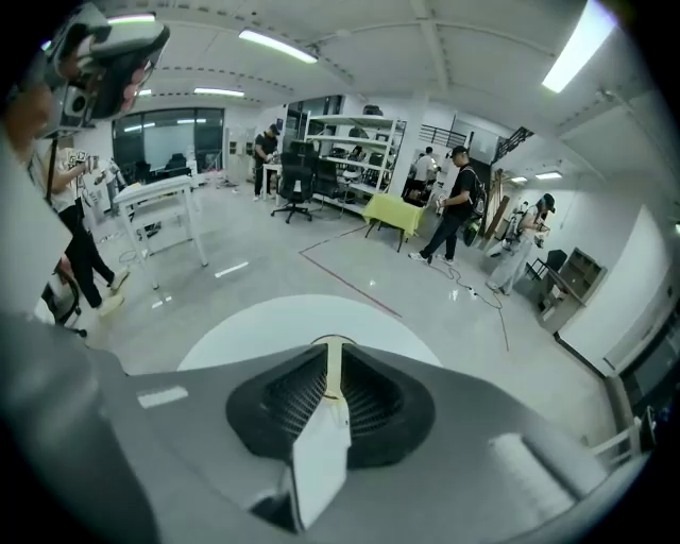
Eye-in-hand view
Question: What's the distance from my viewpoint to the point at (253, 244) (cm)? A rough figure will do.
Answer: 190

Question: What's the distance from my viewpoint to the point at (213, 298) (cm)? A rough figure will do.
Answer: 118

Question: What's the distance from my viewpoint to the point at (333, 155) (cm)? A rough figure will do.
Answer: 310

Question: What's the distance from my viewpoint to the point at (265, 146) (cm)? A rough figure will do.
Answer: 272

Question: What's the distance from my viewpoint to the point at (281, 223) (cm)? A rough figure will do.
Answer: 250

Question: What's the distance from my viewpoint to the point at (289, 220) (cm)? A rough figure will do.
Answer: 250

